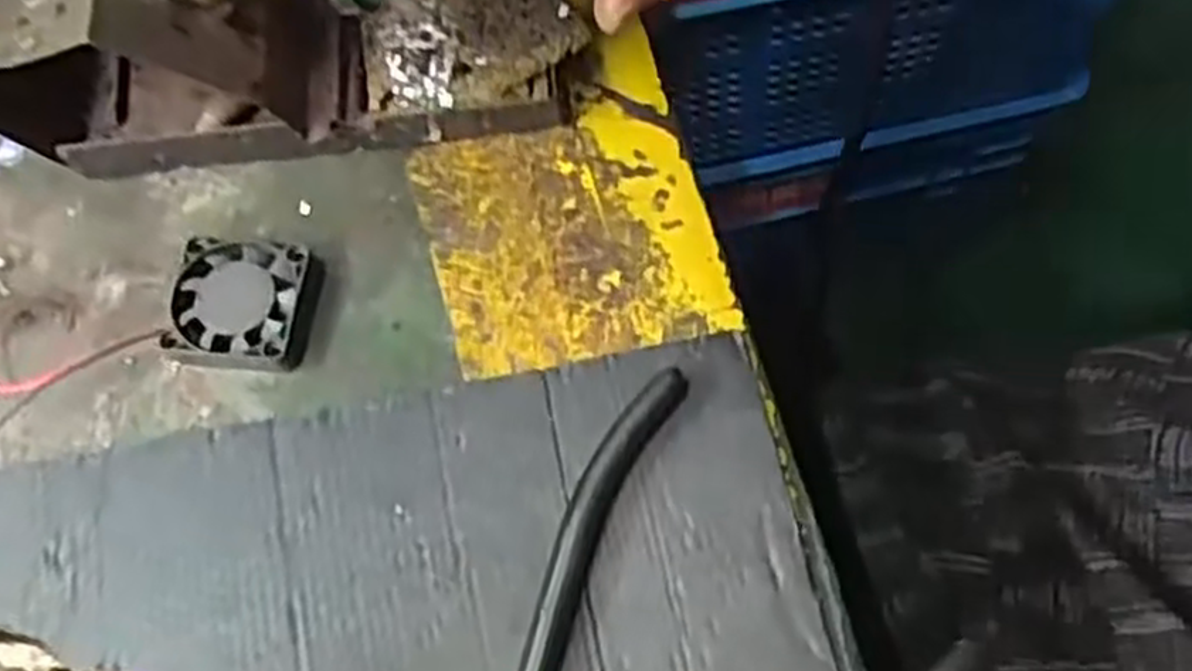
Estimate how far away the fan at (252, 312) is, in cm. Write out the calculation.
Endpoints: (169, 304), (317, 304)
Actual size ~ 4.7 cm
Apparent size = 317 - 169 = 148 px
Focal length ~ 1040 px
Depth = focal length * actual size / apparent size = 1040 * 4.7 / 148 = 33.0 cm
